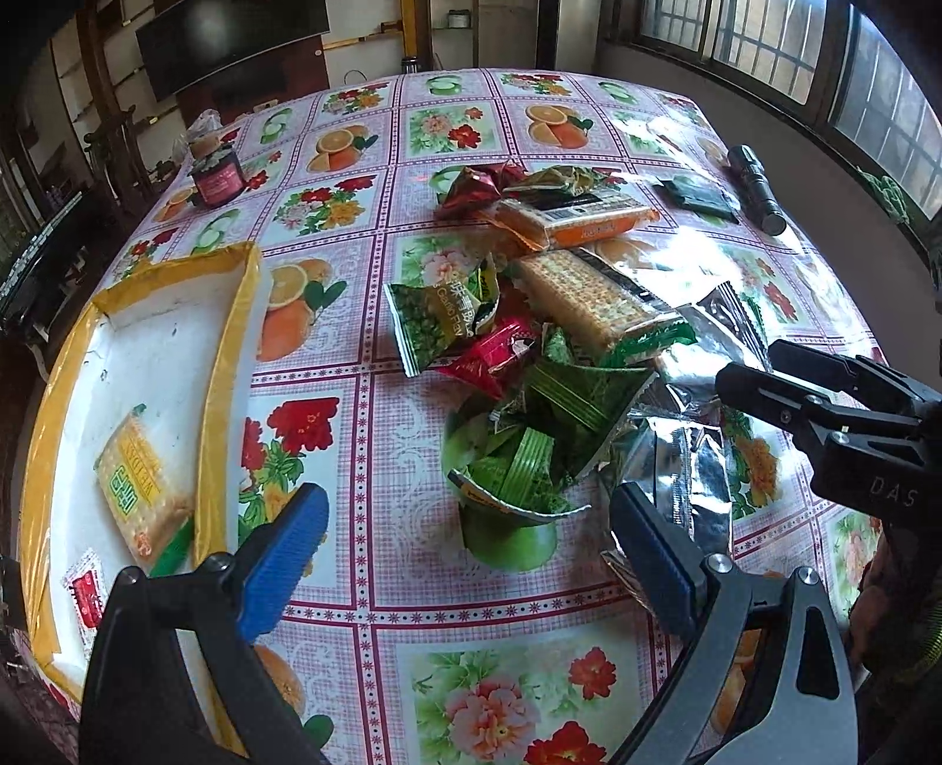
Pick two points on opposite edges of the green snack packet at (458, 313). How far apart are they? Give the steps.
Physical size: about 5.1 cm
Endpoints: (394, 331), (497, 303)
Apparent size = sqrt((497 - 394)^2 + (331 - 303)^2) = 107 px
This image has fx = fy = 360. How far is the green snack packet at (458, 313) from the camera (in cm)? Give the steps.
Distance from the camera = focal length * physical size / apparent size = 360 * 5.1 / 107 = 17.2 cm
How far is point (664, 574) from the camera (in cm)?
6.9
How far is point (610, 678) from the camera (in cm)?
10.4
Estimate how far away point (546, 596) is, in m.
0.12
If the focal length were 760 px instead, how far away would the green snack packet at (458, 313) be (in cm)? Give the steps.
Distance from the camera = focal length * physical size / apparent size = 760 * 5.1 / 107 = 36.2 cm
